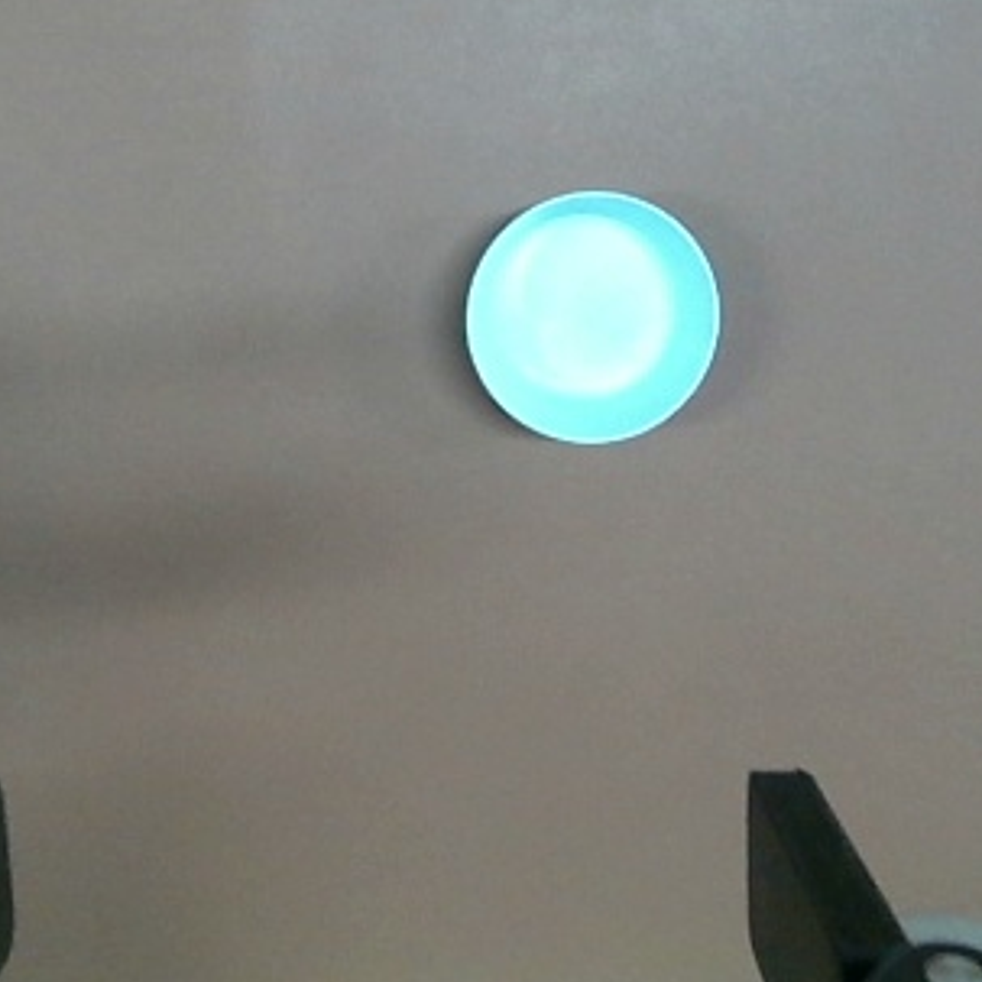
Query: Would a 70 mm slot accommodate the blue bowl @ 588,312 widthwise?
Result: no
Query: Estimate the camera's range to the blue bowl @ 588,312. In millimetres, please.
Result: about 620 mm
